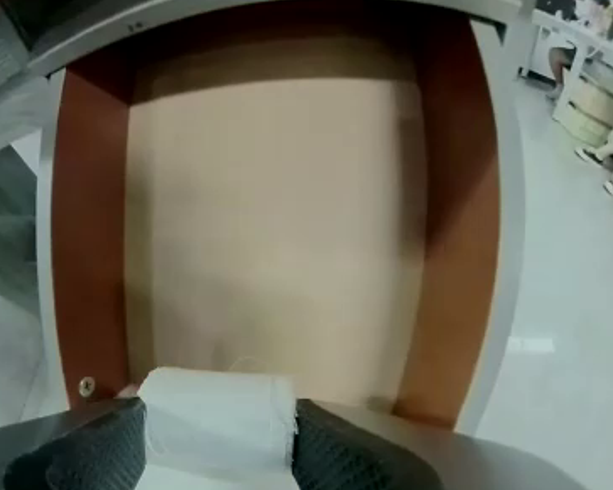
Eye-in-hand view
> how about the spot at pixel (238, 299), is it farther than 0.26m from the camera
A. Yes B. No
B
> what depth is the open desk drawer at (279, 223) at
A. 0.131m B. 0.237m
A
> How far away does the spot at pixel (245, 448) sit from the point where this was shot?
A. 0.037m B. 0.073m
B
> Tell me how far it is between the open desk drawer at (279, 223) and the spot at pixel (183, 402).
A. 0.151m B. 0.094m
B
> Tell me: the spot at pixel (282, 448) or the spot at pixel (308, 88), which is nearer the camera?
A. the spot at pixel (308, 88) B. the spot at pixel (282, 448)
B
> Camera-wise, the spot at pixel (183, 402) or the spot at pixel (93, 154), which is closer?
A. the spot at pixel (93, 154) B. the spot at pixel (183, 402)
B
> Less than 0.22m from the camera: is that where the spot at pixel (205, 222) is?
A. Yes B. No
A
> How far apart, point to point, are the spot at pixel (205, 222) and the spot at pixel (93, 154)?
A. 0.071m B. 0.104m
A
